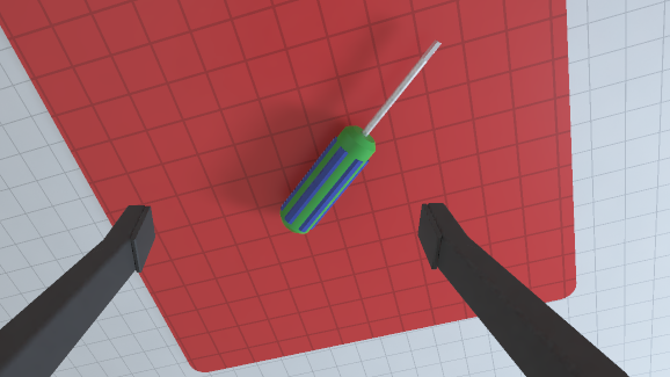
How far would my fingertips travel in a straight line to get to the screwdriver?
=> ~3.3 inches.
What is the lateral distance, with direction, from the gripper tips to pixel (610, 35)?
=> Right 6.2 inches.
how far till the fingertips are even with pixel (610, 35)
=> ~3.7 inches.
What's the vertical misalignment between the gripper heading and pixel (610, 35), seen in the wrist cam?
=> Up 1.6 inches.
